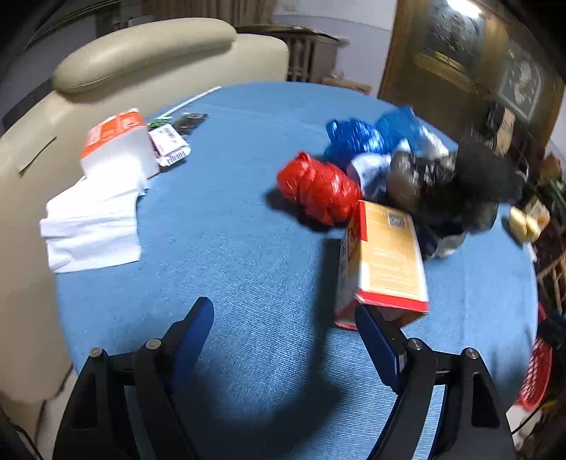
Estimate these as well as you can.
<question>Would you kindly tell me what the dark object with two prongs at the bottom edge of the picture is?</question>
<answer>It is the black gripper of the robot or hand-held device.</answer>
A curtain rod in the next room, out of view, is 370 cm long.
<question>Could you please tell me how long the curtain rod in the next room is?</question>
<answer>370 cm</answer>
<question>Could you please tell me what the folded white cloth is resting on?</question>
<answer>The blue table</answer>
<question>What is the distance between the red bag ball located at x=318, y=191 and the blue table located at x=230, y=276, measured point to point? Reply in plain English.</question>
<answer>Approximately 0.096 m.</answer>
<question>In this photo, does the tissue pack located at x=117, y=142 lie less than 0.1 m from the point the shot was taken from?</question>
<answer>nope</answer>
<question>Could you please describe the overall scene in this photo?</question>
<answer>A robot's black gripper reaches over a table with a blue covering, with an orange and white box between its fingers. Several crumpled bags in red, blue and black lie beyond the box, and a white cloth and some small packages are on the left. A cream padded seat curves around the table's left and far sides.</answer>
